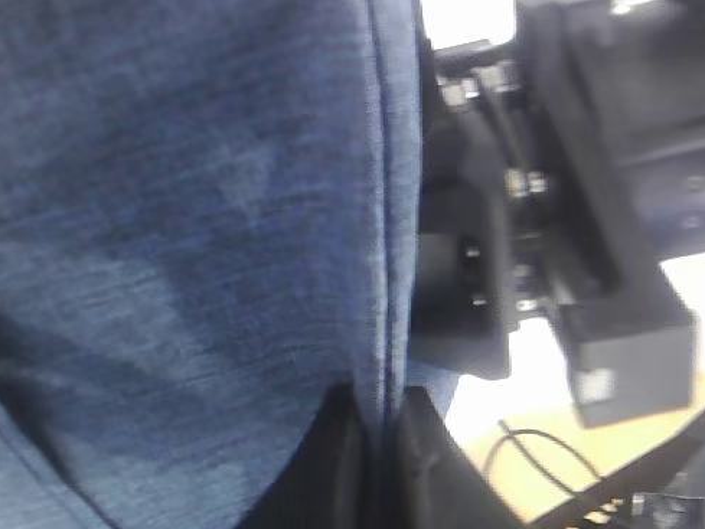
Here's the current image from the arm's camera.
The spot at (x=583, y=493) is at a depth of 0.57 m.
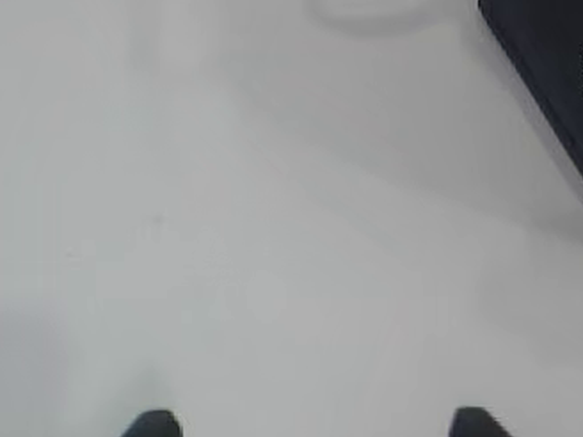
The spot at (x=333, y=27) is at a depth of 0.59 m.
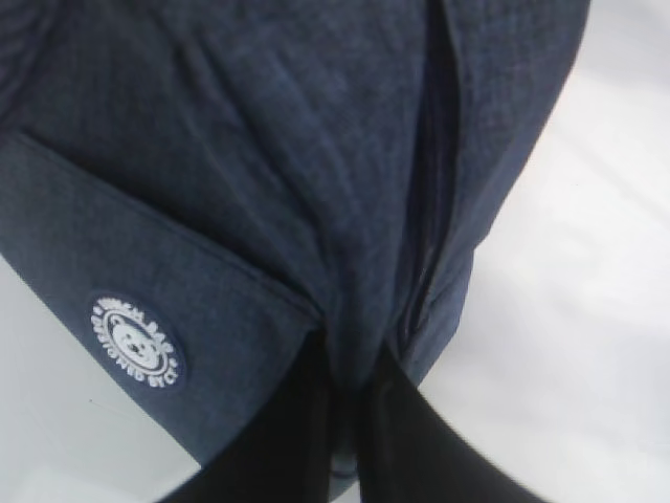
The spot at (x=316, y=432) is at a depth of 0.08 m.
